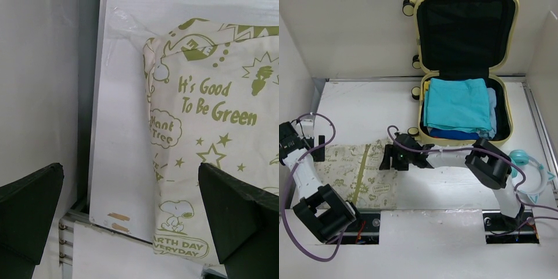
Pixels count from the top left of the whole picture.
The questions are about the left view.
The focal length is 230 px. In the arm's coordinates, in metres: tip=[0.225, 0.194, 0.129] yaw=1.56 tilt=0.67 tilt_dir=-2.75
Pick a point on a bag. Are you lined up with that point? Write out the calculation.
Bag: at (229, 116)
Where the gripper would land if lowered vertically: (157, 136)
Error right in the image ~ 0.067 m
Error up in the image ~ 0.023 m
Image right, in the arm's axes = (cos(yaw), sin(yaw)) = (cos(1.56), sin(1.56)) = (0.011, 1.000)
Image up, in the arm's axes = (-sin(yaw), cos(yaw)) = (-1.000, 0.011)
Move = error right * image right + error up * image up = 0.067 * (0.011, 1.000) + 0.023 * (-1.000, 0.011) = (-0.022, 0.067) m
New position = tip + move = (0.225, 0.194) + (-0.022, 0.067) = (0.203, 0.261) m
Length of the move = sqrt((-0.022)**2 + 0.067**2) = 0.071 m
Lined up (within 0.02 m)? 0.071 >= 0.02, so no
